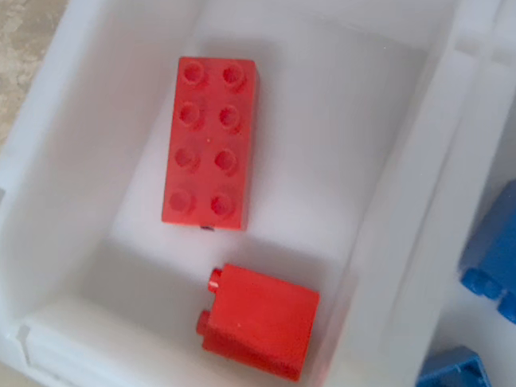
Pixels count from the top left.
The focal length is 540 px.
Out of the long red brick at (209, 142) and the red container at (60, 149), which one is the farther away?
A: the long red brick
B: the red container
A: the long red brick

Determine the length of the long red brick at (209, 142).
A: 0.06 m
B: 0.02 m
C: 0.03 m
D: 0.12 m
A: 0.06 m

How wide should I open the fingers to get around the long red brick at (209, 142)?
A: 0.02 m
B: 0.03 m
B: 0.03 m

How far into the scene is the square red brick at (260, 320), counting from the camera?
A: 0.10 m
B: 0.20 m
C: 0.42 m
B: 0.20 m

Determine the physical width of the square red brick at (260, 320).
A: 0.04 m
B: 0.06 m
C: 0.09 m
A: 0.04 m

